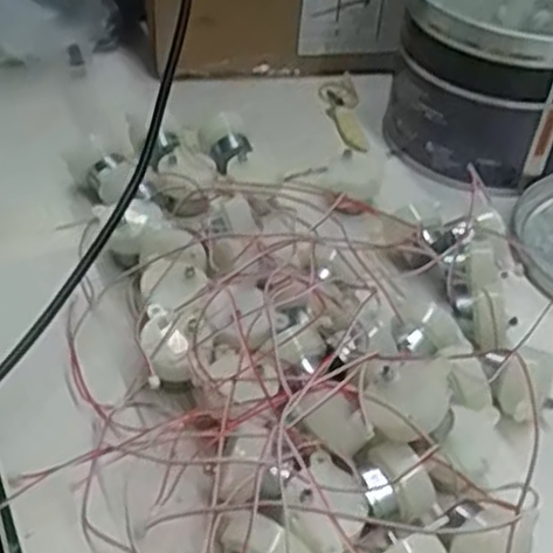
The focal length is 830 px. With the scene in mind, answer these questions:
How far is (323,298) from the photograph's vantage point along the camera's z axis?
376 mm

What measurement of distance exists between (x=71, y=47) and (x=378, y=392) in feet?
1.137

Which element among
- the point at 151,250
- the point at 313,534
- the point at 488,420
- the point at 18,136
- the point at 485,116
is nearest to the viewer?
the point at 313,534

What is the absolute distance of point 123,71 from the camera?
60.2 cm

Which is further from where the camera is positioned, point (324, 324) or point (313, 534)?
point (324, 324)

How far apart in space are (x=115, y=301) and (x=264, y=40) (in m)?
0.255

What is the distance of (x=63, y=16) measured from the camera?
55.4cm

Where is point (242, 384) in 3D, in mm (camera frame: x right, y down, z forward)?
(-14, 44, 341)

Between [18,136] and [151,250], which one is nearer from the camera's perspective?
[151,250]

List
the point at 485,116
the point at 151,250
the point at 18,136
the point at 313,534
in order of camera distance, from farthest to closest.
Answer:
the point at 18,136, the point at 485,116, the point at 151,250, the point at 313,534

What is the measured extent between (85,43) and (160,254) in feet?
0.787

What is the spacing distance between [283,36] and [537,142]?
0.661 ft

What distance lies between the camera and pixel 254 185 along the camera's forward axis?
46.5 cm

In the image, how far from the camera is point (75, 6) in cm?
55.5

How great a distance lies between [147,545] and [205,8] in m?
0.356

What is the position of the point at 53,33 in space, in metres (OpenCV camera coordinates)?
(-0.148, -0.161, 0.555)

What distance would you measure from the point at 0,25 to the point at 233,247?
0.243 metres

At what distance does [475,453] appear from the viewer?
0.333 metres

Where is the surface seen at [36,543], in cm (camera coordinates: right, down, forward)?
(-9.3, 10.4, 31.9)

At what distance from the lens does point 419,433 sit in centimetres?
32.0

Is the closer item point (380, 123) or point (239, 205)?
point (239, 205)

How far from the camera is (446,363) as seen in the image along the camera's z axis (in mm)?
327

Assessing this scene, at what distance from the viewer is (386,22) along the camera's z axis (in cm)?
58.2
